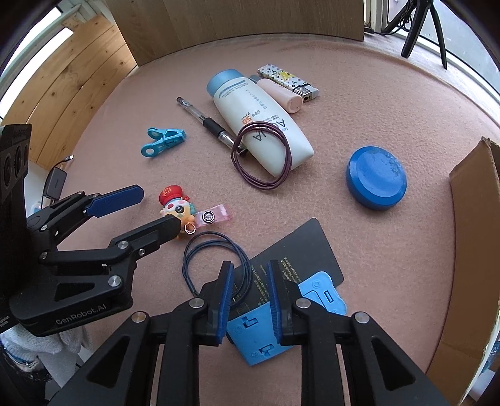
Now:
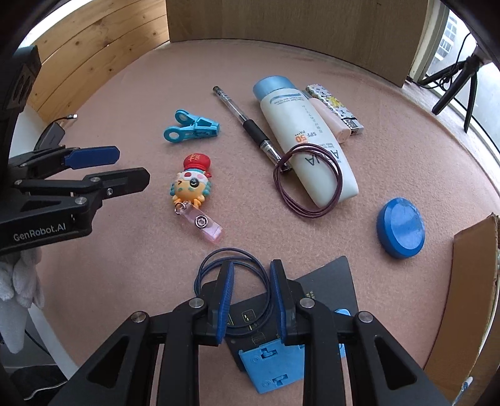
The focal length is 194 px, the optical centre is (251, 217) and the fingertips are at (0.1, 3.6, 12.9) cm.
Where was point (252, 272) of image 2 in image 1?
[228, 250]
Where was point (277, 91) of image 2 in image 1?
[225, 84]
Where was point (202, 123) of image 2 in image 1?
[169, 134]
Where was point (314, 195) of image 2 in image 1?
[268, 167]
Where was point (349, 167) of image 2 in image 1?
[301, 132]
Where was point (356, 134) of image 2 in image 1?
[312, 98]
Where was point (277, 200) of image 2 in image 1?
[240, 181]
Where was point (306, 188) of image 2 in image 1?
[261, 163]
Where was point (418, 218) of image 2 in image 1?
[393, 162]
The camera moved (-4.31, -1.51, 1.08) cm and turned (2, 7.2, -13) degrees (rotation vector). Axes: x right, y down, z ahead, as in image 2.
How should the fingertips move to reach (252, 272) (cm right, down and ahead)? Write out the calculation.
Same point in image 1: (228, 250)
Lens distortion: small
Without the rotation = (228, 250) rotated by (-2, -7.2, 13) degrees = (195, 249)
Disparity in x = 195 − 252 = -57 px
Pixels from centre = 195 − 251 = -56 px
Depth = (focal length × move right − pixels from centre × move ahead) / disparity = (194 × (-4.31) − (-56) × 1.08) / (-57) = (-836.14 − (-60.48)) / (-57) = -775.66 / (-57) = 13.6 cm
Right of the camera ≈ 0.0 cm
Down from the camera ≈ 4.0 cm
Offset = (right, down, depth) − fingertips = (0.0, 4.0, 13.6) − (0.1, 3.6, 12.9) = (-0.1, 0.4, 0.7) cm
Between the fingers? maybe
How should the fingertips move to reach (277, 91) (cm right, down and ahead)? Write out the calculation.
Same point in image 1: (225, 84)
Lens distortion: too large to triangulate
Depth by eye ≈ 15.5 cm
Right of the camera ≈ 2.5 cm
Down from the camera ≈ -12.0 cm
Offset = (right, down, depth) − fingertips = (2.5, -12.0, 15.5) − (0.1, 3.6, 12.9) = (2.4, -15.6, 2.6) cm
Between the fingers? no
